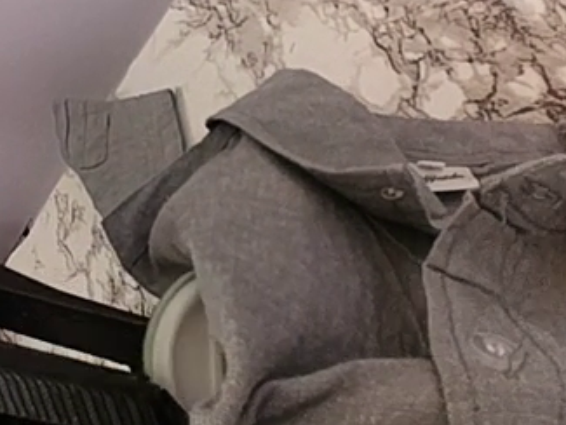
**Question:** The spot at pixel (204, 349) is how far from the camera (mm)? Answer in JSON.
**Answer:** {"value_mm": 106}

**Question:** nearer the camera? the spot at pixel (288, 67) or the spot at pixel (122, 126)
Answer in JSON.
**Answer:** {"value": "spot at pixel (288, 67)"}

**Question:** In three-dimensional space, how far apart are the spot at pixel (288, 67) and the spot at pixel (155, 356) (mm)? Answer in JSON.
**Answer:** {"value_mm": 289}

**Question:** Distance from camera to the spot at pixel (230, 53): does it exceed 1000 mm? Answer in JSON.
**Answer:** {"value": false}

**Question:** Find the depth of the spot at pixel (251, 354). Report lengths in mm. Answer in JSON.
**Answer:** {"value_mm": 102}

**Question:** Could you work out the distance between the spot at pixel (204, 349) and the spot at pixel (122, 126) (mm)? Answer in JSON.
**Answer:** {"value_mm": 378}

